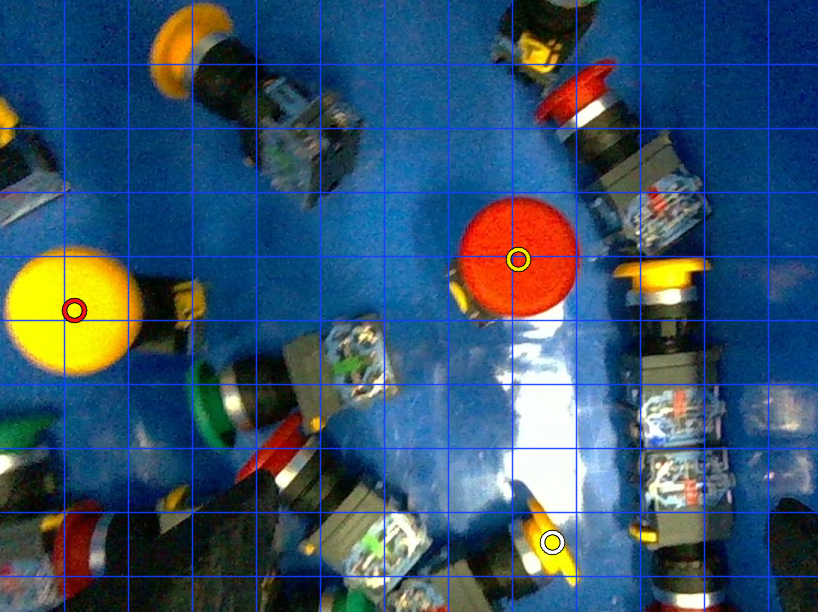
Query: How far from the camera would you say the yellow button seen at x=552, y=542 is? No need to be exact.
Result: Roughly 23 centimeters.
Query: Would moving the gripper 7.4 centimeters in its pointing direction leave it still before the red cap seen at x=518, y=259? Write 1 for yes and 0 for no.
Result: 1
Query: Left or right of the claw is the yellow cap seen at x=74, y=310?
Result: Left.
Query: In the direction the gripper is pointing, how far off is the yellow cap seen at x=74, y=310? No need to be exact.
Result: Roughly 9 centimeters.
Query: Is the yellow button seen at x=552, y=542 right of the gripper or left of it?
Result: Right.
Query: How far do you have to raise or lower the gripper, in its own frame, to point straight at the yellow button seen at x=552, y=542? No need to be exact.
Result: Down: 10 centimeters.
